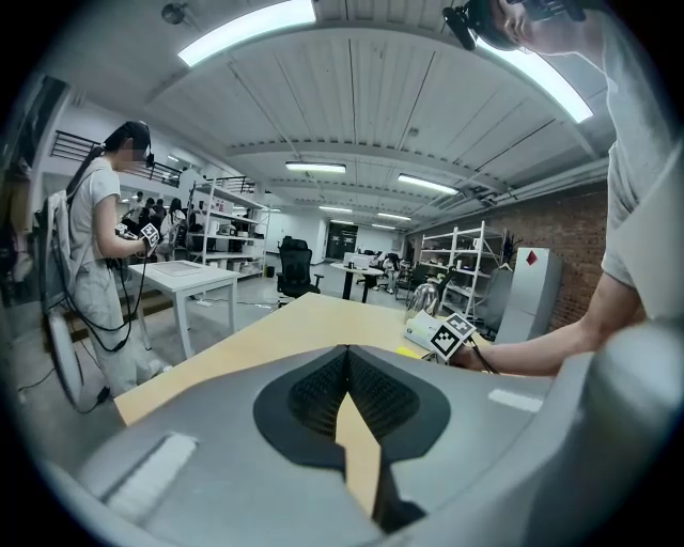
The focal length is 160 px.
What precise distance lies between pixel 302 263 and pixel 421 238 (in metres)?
4.030

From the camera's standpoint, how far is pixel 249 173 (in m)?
3.336

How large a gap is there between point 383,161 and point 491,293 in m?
3.049

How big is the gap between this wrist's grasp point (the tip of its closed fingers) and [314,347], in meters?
0.429

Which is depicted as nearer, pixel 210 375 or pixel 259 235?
pixel 210 375

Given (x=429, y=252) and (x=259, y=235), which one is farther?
(x=429, y=252)

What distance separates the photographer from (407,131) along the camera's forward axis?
5.836ft

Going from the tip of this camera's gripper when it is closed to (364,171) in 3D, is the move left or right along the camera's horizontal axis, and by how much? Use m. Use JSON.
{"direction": "right", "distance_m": 0.479}

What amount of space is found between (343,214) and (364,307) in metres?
4.581

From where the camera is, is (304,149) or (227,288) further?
(227,288)

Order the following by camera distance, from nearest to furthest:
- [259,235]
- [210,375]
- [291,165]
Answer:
[210,375] → [291,165] → [259,235]

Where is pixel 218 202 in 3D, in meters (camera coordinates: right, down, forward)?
(-2.309, -1.241, 2.422)

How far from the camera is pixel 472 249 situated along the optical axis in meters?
2.919

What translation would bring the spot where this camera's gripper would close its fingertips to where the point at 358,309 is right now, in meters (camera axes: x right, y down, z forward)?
(0.078, 0.171, 0.771)

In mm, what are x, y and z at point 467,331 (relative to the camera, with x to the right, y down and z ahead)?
(276, 139, 293)

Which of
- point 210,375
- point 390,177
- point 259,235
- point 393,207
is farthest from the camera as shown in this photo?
point 393,207

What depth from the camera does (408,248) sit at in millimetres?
4943

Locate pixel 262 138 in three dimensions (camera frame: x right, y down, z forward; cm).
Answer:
(-146.1, -237.3, 225.2)

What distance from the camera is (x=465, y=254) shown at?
330.4 centimetres

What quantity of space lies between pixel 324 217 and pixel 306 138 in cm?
293.2

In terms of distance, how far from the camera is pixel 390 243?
519.6 cm

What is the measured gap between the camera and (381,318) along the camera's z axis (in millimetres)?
782

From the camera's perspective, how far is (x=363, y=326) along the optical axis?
682mm

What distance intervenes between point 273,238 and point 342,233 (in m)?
2.395

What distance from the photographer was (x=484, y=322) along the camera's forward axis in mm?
2159

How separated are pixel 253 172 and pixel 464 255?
5.691 meters

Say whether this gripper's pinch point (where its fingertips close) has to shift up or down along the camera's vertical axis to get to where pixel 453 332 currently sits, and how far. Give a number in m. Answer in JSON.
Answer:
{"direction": "down", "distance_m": 0.086}
